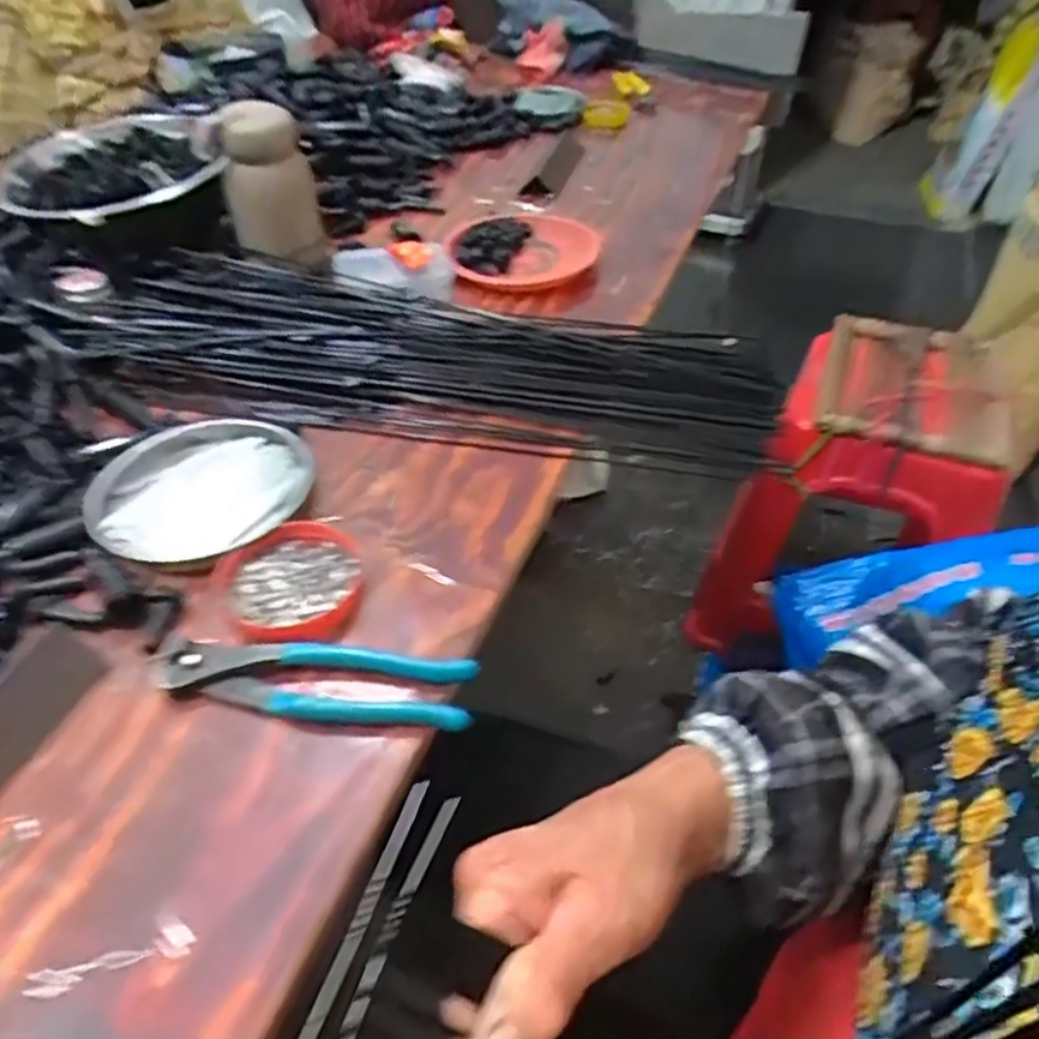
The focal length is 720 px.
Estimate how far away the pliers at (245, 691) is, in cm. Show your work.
Edge pixels: (158, 683), (469, 715)
Real size parallel to the image plane ≈ 16.3 cm
Size in pixels = √((469 - 158)² + (715 - 683)²) = 313 px
Depth = focal length · real size / size in pixels = 720 · 16.3 / 313 = 37.5 cm
